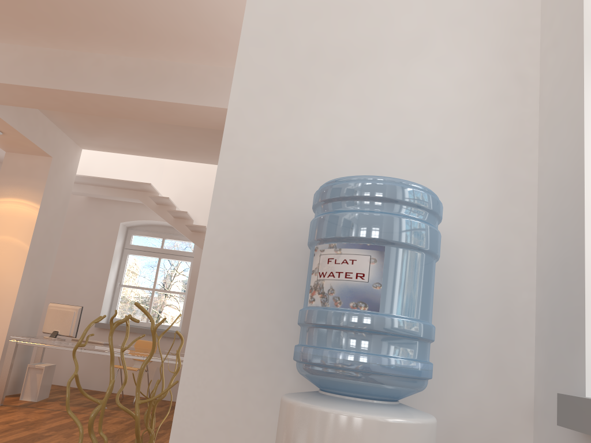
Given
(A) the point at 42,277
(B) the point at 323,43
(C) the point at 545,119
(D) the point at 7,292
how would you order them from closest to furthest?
(C) the point at 545,119 → (B) the point at 323,43 → (D) the point at 7,292 → (A) the point at 42,277

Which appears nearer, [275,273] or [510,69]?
[275,273]

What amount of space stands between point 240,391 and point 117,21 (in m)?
3.57

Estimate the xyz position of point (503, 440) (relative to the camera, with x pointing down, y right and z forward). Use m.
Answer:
(0.68, 0.64, 1.58)

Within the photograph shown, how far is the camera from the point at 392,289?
128 cm

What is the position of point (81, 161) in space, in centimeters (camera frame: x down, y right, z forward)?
(-101, -363, 867)

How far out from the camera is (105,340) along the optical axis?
7.95 metres

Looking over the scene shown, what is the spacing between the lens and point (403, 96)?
6.14 feet

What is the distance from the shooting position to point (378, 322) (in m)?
1.24

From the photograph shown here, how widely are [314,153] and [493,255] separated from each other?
0.70 m

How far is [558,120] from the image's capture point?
168 centimetres

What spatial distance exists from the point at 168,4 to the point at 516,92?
9.51 feet

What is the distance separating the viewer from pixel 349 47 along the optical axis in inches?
75.6

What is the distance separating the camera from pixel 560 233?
1.57 metres

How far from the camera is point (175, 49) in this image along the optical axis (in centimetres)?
446

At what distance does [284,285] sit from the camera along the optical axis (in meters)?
1.71

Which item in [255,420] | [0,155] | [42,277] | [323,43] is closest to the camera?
[255,420]

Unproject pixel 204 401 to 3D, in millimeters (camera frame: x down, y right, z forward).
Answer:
(573, -291, 1626)

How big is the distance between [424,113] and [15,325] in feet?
20.0

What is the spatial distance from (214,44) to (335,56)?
8.77ft

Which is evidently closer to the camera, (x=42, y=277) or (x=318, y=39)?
(x=318, y=39)

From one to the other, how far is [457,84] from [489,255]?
0.64 m

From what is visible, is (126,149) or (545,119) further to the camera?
(126,149)
